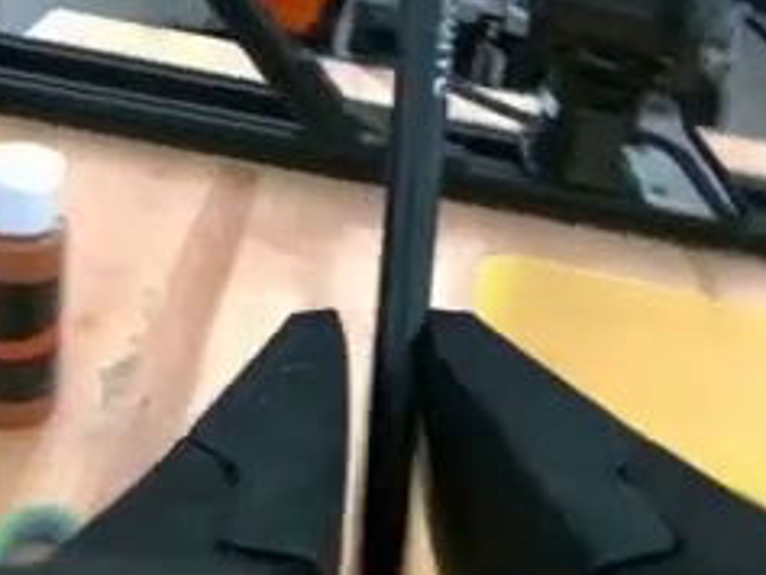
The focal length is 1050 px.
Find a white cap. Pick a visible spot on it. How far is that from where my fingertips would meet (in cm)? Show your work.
Where the fingertips would meet: at (369, 349), depth ~ 10.9 cm
White cap: at (17, 166), depth ~ 33.6 cm
Forward = object depth - fingertip depth = 33.6 - 10.9 = 22.7 cm
Right of the fingertips ~ -9.1 cm
Down from the fingertips ~ -2.0 cm
Total distance = sqrt(forward**2 + right**2 + down**2) = sqrt(22.7**2 + (-9.1)**2 + (-2.0)**2) = 24.5 cm
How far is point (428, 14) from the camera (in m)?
0.101
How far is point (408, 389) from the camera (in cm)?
9.9
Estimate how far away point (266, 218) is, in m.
0.527
